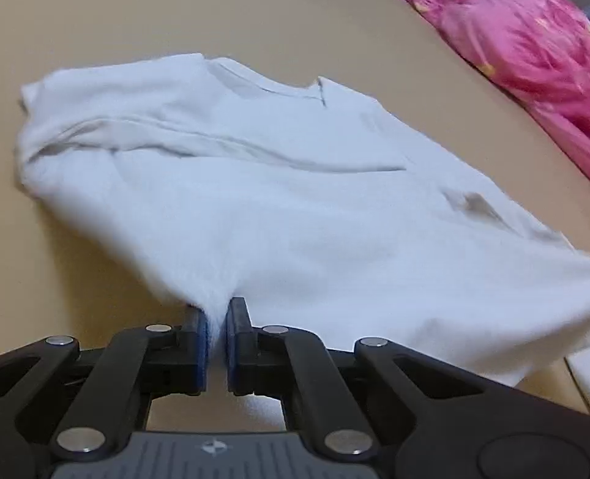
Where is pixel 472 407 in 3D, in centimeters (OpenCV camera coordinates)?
(3.2, 3.0, 7.3)

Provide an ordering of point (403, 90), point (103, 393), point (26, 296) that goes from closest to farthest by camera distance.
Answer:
1. point (103, 393)
2. point (26, 296)
3. point (403, 90)

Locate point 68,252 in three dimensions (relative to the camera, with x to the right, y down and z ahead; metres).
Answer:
(-0.161, 0.012, 0.298)

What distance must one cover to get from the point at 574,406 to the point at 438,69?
799 millimetres

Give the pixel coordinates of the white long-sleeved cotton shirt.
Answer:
(291, 205)

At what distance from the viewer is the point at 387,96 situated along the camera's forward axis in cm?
71.2

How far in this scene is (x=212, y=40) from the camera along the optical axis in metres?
0.609

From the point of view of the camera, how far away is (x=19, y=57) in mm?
416

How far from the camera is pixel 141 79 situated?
39.1 cm

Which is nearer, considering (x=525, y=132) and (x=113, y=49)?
(x=113, y=49)

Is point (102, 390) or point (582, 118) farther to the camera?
point (582, 118)

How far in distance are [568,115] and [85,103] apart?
3.750 ft

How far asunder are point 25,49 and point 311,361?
1.715 ft

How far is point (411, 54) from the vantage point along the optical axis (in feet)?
3.118

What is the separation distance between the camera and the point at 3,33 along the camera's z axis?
1.428 feet

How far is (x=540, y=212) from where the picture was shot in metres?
0.683

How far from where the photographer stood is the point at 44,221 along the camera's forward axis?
30.4cm

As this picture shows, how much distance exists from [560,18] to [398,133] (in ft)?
3.228
